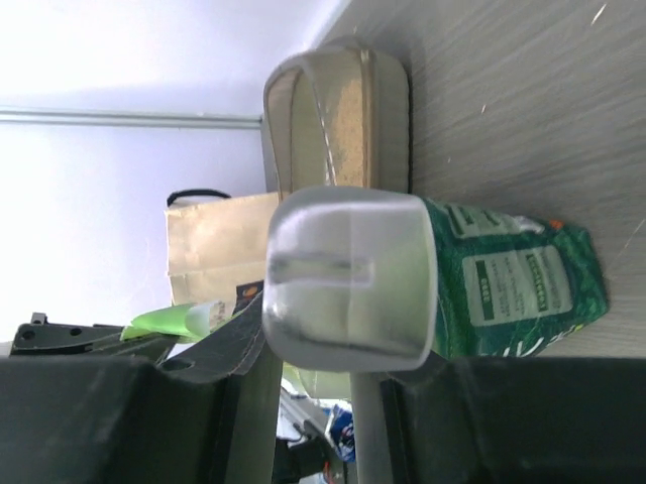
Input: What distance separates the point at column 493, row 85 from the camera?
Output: Its depth is about 0.342 m.
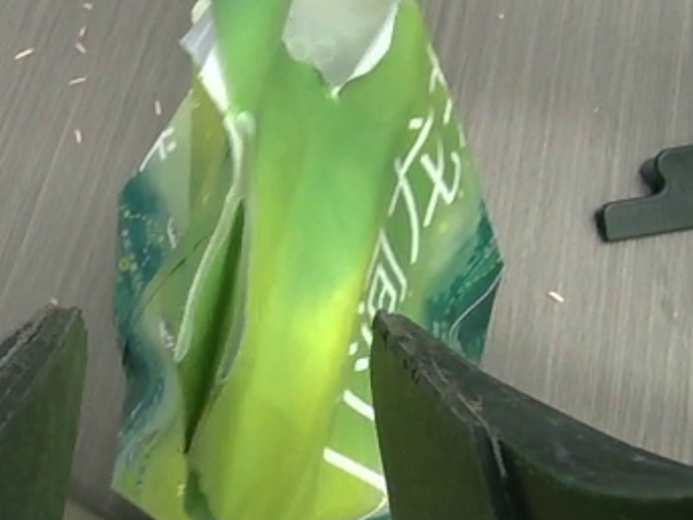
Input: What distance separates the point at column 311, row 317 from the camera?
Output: Its depth is about 0.199 m.
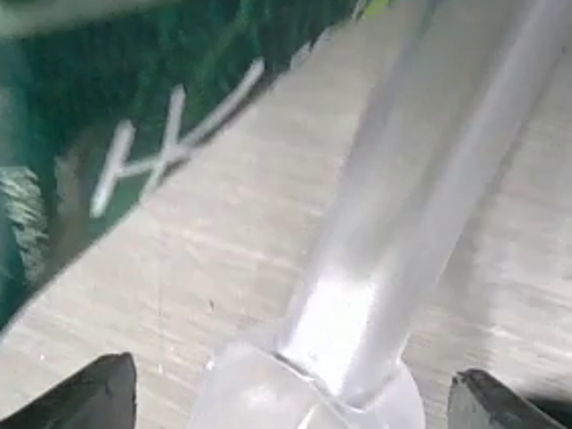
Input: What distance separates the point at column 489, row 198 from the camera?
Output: Its depth is about 0.179 m.
